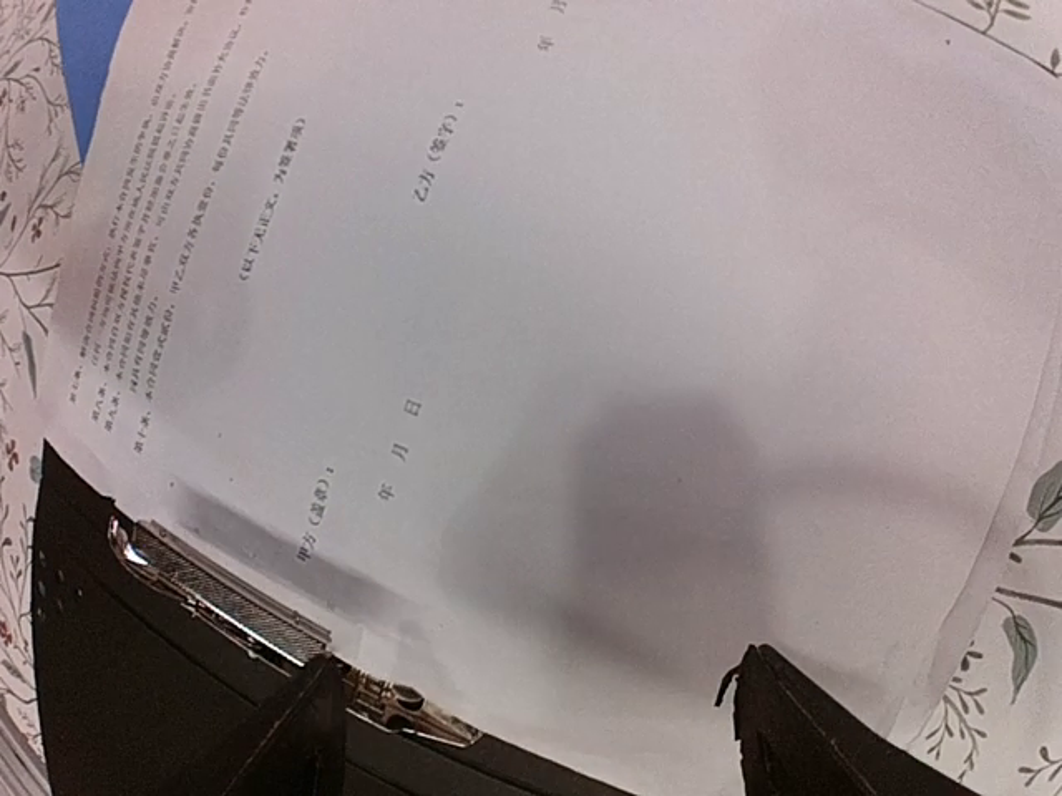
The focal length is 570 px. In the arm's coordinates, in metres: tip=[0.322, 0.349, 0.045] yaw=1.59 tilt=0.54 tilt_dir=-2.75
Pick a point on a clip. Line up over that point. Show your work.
Clip: pixel (214, 597)
Where the gripper would land: (567, 631)
Gap right in the image ≈ -0.085 m
Gap up in the image ≈ 0.006 m
Image right, in the arm's axes = (cos(yaw), sin(yaw)) = (cos(1.59), sin(1.59)) = (-0.019, 1.000)
Image up, in the arm's axes = (-sin(yaw), cos(yaw)) = (-1.000, -0.019)
Move = gap right × image right + gap up × image up = -0.085 × (-0.019, 1.000) + 0.006 × (-1.000, -0.019) = (-0.004, -0.085) m
Goal = tip + move = (0.322, 0.349) + (-0.004, -0.085) = (0.318, 0.264) m
Distance to move = √((-0.004)² + (-0.085)²) = 0.085 m
Lined up before the move (within 0.02 m)? 0.085 ≥ 0.02, so no
